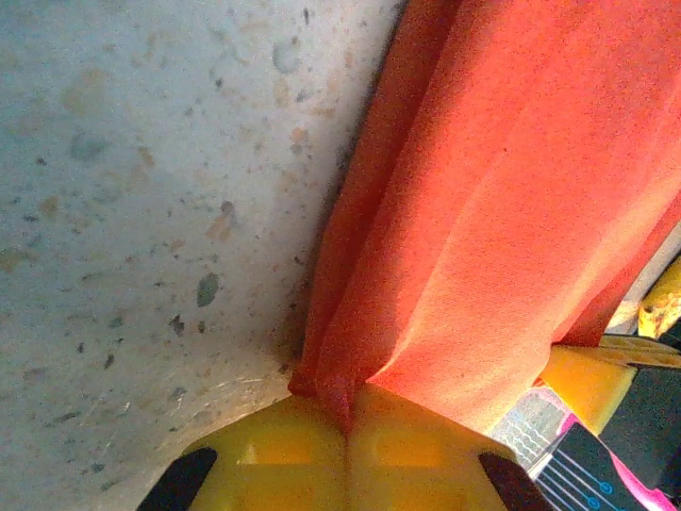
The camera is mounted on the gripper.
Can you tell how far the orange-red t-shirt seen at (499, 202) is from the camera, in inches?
3.8 in.
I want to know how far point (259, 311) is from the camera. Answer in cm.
7.0 cm.
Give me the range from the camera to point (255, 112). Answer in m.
0.052 m.
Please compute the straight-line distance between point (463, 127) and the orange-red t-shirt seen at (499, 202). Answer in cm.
3.3 cm.
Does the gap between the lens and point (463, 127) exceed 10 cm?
No.
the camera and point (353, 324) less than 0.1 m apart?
Yes.
